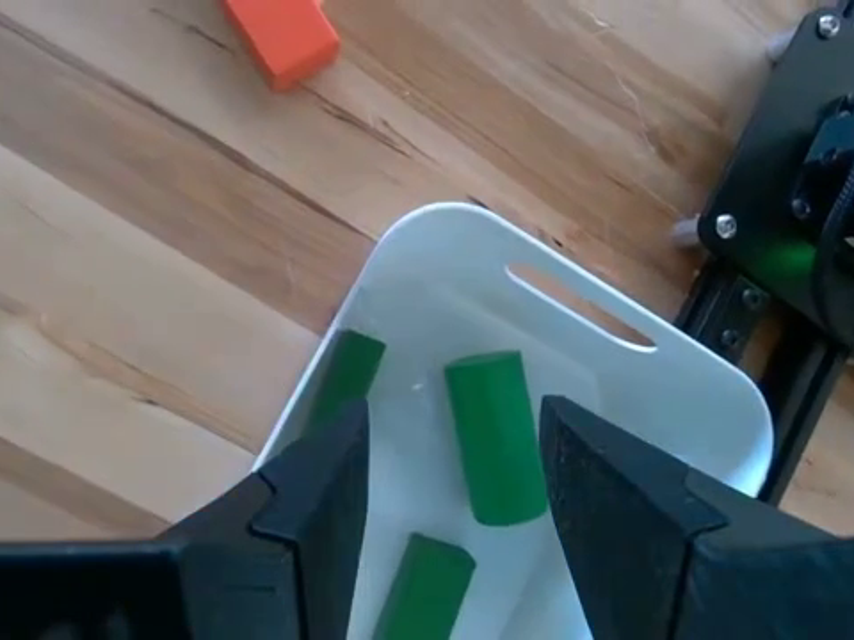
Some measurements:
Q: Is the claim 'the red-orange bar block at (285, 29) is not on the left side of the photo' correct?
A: No.
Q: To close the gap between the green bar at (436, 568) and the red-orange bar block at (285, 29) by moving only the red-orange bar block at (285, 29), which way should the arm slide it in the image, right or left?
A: Right.
